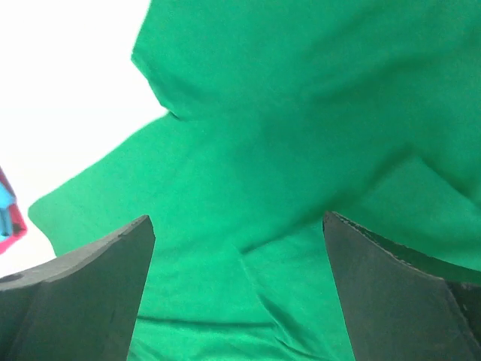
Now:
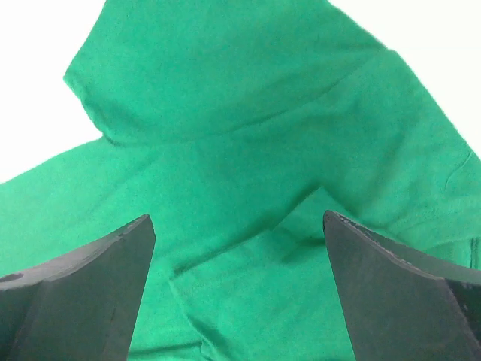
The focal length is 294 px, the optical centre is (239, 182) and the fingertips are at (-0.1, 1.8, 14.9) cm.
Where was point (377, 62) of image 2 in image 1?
out of view
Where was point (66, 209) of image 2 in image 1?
[143, 185]
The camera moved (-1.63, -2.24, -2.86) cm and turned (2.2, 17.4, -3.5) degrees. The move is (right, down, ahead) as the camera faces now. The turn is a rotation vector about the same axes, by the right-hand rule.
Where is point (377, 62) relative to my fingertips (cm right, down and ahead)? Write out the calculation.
Same point in image 1: out of view, so can't triangulate
Depth by eye ~ 21.0 cm
Right of the camera ~ 10.0 cm
Down from the camera ~ -8.7 cm
Offset = (right, down, depth) - fingertips = (10.0, -8.7, 21.0) - (-0.1, 1.8, 14.9) = (10.1, -10.5, 6.1) cm
Between the fingers? no
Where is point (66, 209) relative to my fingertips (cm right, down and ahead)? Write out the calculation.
Same point in image 1: (143, 185)
Lens distortion: small
Without the rotation = (143, 185) rotated by (-2.2, -17.4, 3.5) degrees = (29, 188)
Disparity in x = 29 - 66 = -37 px
Pixels from centre = 29 - 239 = -210 px
Depth = (focal length * move right - pixels from centre * move ahead) / disparity = (294 * (-1.63) - (-210) * (-2.86)) / (-37) = (-479.22 - 600.6) / (-37) = -1079.82 / (-37) = 29.2 cm
Right of the camera = (x - centre x) * depth / focal length = (66 - 239) * 29.2 / 294 = -17.2 cm
Down from the camera = (y - centre y) * depth / focal length = (209 - 182) * 29.2 / 294 = 2.7 cm
Offset = (right, down, depth) - fingertips = (-17.2, 2.7, 29.2) - (-0.1, 1.8, 14.9) = (-17.1, 0.9, 14.3) cm
Between the fingers? no
